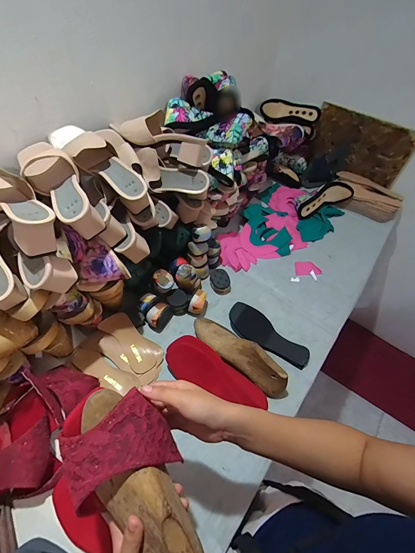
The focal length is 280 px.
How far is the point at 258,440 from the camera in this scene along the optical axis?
0.34 metres

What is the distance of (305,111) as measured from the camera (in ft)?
3.64

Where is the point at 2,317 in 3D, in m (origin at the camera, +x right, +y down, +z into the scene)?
(-0.346, 0.069, 0.466)

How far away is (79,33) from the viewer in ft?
2.04

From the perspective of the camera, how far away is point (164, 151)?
0.68 metres

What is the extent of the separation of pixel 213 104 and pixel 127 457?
0.87 meters

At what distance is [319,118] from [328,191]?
354mm

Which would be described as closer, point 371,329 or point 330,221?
point 330,221

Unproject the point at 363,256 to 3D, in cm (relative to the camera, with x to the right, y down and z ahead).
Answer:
(54.4, -7.0, 96.4)

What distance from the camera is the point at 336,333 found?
70.1 cm

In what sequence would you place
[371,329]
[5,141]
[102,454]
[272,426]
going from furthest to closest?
[371,329]
[5,141]
[272,426]
[102,454]

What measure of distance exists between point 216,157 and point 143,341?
51.7cm

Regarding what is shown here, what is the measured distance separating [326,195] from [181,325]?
2.407ft

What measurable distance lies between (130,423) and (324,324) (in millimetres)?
566

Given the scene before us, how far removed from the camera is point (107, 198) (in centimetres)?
59.7

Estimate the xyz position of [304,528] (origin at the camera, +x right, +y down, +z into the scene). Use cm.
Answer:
(12.5, 32.4, 35.5)

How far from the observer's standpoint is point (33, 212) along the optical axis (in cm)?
40.9

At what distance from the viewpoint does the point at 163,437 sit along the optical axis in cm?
32.5

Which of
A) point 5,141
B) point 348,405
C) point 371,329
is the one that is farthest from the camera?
point 371,329

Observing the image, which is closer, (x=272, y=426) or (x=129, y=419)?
(x=129, y=419)

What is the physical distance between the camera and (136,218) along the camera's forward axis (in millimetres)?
594

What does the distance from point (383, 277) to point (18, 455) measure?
58.59 inches

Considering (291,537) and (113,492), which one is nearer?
(113,492)
